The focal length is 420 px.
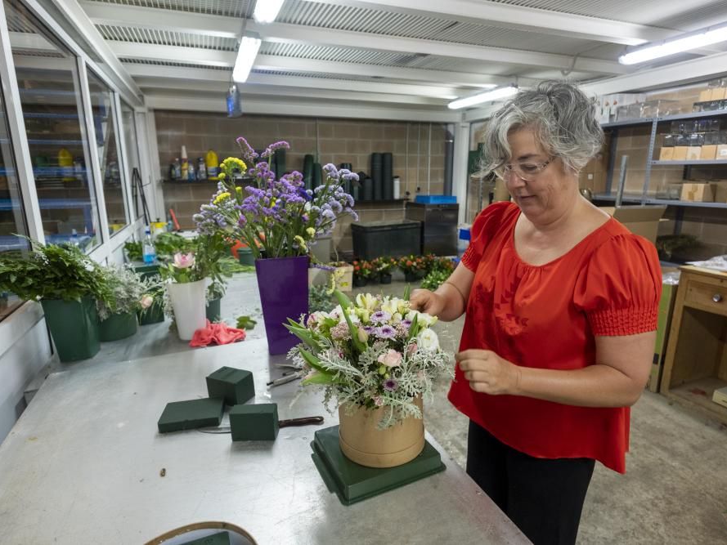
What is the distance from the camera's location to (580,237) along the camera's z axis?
3.30 feet

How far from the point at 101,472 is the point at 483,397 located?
3.18 ft

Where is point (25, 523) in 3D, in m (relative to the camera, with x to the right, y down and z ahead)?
(-0.63, 0.47, 0.79)

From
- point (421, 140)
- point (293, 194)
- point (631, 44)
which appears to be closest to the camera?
point (293, 194)

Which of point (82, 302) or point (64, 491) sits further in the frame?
point (82, 302)

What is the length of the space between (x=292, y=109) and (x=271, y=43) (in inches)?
82.5

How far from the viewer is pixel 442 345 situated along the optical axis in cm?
111

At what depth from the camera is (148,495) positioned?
0.85 metres

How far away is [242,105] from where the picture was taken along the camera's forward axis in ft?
18.2

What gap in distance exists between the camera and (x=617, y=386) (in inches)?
34.6

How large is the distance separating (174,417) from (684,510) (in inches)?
90.8

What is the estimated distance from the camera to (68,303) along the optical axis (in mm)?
1405

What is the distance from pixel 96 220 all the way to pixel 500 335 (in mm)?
2690

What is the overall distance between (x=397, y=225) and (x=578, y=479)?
533 cm

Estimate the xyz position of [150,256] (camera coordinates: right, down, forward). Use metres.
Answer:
(-1.58, -0.12, 3.09)

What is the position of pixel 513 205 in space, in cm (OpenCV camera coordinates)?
(48, -22, 134)

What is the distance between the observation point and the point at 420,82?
495 centimetres

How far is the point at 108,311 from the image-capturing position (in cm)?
163

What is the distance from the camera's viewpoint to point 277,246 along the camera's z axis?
1.41 metres

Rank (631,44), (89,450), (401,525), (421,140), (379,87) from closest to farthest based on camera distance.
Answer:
(401,525), (89,450), (631,44), (379,87), (421,140)

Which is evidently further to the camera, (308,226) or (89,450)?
(308,226)

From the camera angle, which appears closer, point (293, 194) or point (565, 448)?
point (565, 448)

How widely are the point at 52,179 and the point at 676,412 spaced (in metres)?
4.03
